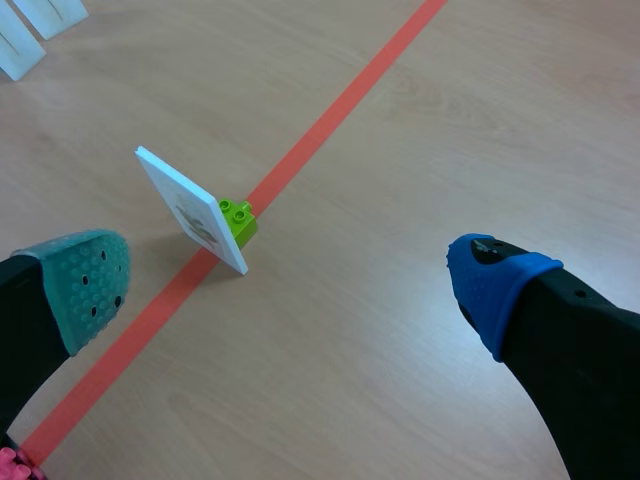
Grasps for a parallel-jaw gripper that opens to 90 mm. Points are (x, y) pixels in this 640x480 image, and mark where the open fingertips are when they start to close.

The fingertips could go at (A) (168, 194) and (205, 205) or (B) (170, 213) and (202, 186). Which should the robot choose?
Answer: B

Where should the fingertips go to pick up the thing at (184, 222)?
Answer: [[173, 219], [207, 185]]

